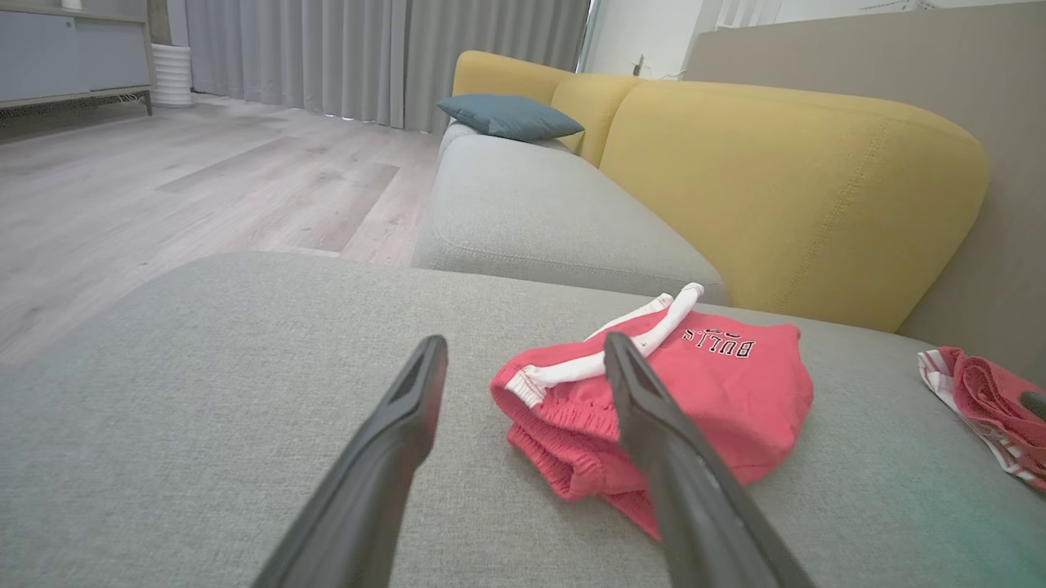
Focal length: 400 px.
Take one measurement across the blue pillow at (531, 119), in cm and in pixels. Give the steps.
True span: about 65.4 cm
Edge pixels: (437, 103), (583, 129)
Span in the image = sqrt((583 - 437)^2 + (129 - 103)^2) = 148 px
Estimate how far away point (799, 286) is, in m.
0.662
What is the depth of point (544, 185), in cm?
91.9
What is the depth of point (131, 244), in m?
1.029
